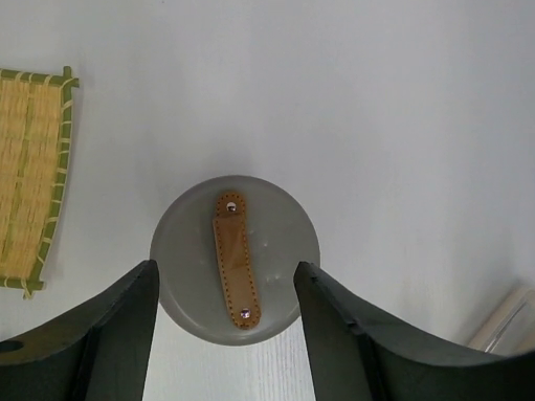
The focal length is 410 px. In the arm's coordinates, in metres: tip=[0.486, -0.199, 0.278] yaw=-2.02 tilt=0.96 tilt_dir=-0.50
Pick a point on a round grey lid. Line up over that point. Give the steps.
Round grey lid: pixel (280, 229)
Where the gripper would land: (219, 267)
Error right in the picture ≈ 0.037 m
Error up in the picture ≈ 0.023 m
Picture right, in the arm's axes = (cos(yaw), sin(yaw)) = (cos(-2.02), sin(-2.02)) = (-0.434, -0.901)
Picture up, in the arm's axes = (-sin(yaw), cos(yaw)) = (0.901, -0.434)
Move = error right × picture right + error up × picture up = 0.037 × (-0.434, -0.901) + 0.023 × (0.901, -0.434) = (0.005, -0.043) m
New position = tip + move = (0.486, -0.199) + (0.005, -0.043) = (0.491, -0.242) m
Length of the move = √(0.005² + (-0.043)²) = 0.043 m
Lined up before the move (within 0.02 m)? 0.043 ≥ 0.02, so no
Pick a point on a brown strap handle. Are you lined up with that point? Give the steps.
Brown strap handle: pixel (232, 255)
Where the gripper would land: (219, 267)
Error right in the picture ≈ 0.007 m
Error up in the picture ≈ 0.007 m
Picture right, in the arm's axes = (cos(yaw), sin(yaw)) = (cos(-2.02), sin(-2.02)) = (-0.434, -0.901)
Picture up, in the arm's axes = (-sin(yaw), cos(yaw)) = (0.901, -0.434)
Move = error right × picture right + error up × picture up = 0.007 × (-0.434, -0.901) + 0.007 × (0.901, -0.434) = (0.003, -0.009) m
New position = tip + move = (0.486, -0.199) + (0.003, -0.009) = (0.489, -0.208) m
Length of the move = √(0.003² + (-0.009)²) = 0.009 m
Lined up (within 0.02 m)? 0.009 < 0.02, so yes
